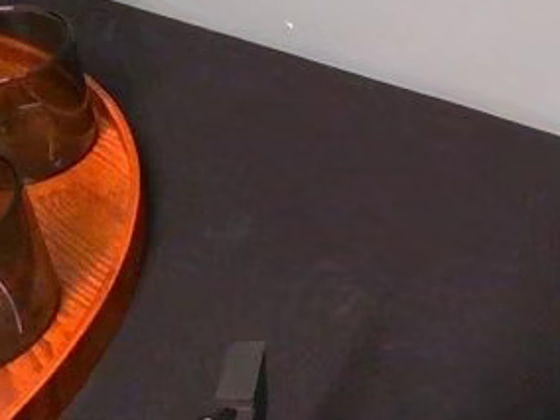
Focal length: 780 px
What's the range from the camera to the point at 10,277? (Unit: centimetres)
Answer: 29.3
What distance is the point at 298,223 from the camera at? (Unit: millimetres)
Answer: 363
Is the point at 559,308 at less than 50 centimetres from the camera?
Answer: Yes.
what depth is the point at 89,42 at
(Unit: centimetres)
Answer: 49.5
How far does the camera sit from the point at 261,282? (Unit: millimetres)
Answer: 338
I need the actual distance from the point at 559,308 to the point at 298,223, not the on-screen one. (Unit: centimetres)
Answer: 12.2
